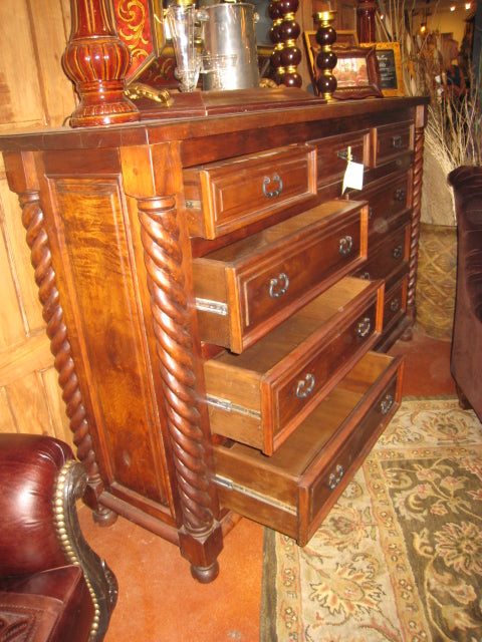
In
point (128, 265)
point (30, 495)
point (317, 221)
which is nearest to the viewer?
point (30, 495)

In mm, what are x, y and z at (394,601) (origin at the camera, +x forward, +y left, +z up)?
(1354, -418, -766)

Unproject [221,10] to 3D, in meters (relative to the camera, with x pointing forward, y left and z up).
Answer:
(1.53, 0.06, 0.96)

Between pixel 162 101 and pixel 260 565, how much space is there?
4.43 feet

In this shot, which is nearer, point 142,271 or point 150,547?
point 142,271

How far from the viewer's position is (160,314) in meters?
1.12

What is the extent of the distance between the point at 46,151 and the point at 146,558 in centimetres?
122

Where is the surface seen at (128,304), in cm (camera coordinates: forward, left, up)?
(122, 28, 4)

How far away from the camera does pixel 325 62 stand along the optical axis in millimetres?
1960

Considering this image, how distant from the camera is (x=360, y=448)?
1.61 m

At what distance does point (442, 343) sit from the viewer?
2770 mm

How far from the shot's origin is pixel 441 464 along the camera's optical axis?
186 cm

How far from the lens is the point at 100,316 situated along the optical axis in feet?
4.27

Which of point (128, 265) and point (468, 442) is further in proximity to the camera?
point (468, 442)

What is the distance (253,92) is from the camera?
1.44 m

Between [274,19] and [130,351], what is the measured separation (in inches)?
58.0

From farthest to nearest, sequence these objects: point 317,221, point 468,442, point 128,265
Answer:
1. point 468,442
2. point 317,221
3. point 128,265

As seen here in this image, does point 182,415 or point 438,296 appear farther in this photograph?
point 438,296

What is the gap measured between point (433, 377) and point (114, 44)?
2031mm

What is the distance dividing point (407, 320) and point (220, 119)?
190 centimetres

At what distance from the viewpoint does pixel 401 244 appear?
2.46 meters

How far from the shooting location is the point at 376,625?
1296mm

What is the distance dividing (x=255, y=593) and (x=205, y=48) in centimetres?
166
